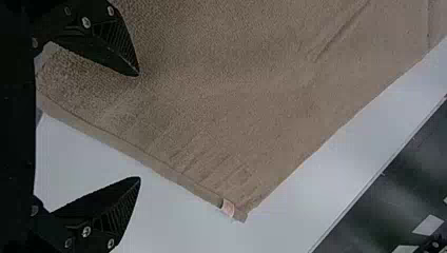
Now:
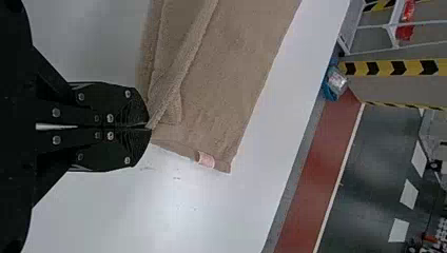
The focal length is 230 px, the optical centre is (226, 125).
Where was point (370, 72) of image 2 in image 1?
out of view
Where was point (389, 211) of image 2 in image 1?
[426, 207]
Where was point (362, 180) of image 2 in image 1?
[407, 174]
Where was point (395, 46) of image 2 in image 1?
out of view
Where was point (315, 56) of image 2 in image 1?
[411, 115]
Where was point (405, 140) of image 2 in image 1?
out of view
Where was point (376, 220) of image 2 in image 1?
[408, 212]
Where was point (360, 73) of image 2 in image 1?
out of view
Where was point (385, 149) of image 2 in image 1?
out of view
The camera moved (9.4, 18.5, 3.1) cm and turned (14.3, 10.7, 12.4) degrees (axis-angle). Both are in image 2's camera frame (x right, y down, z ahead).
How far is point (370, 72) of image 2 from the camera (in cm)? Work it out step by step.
In image 1: out of view, so can't triangulate
Depth by eye ≈ 202.0 cm
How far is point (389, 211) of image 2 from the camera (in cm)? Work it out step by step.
In image 1: (426, 207)
Lens distortion: small
With the camera's turn undone = (426, 207) rotated by (-14.3, -10.7, -12.4) degrees = (392, 220)
Shift in y = 220 - 211 = 9 px, too small to triangulate
Depth by eye ≈ 476.5 cm
